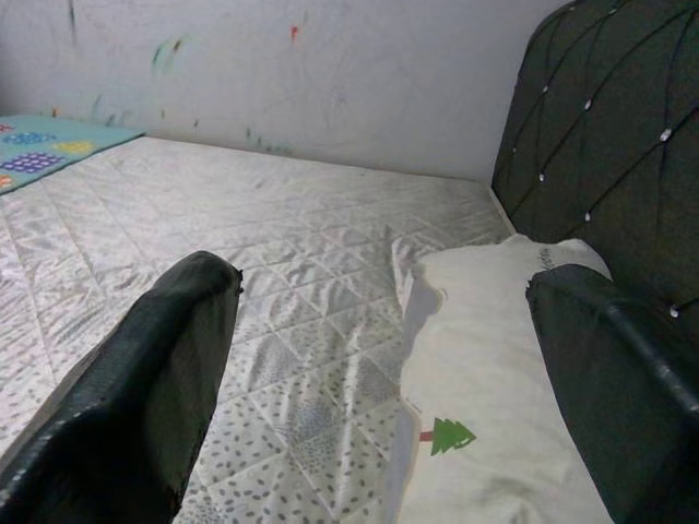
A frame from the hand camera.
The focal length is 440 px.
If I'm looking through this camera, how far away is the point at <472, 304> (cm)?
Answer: ~56.8 cm.
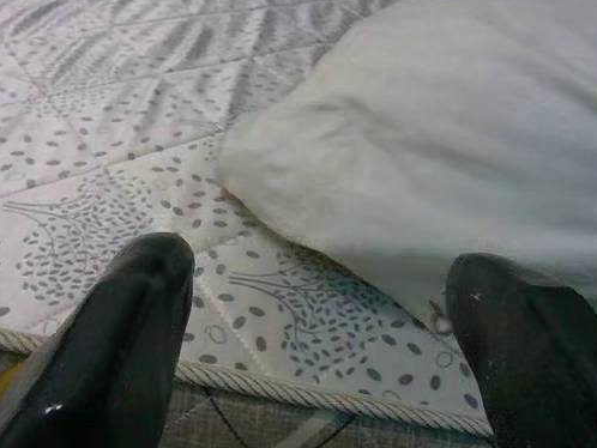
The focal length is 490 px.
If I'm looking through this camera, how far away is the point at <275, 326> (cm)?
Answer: ~26.4 cm.
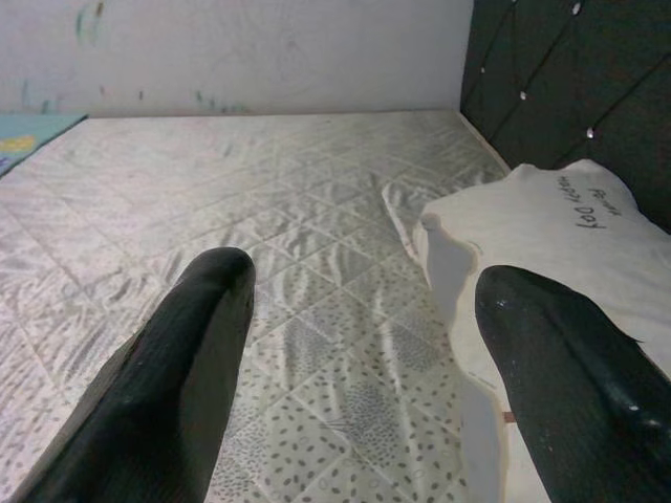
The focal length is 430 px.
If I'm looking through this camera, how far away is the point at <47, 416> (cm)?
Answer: ~49.3 cm.
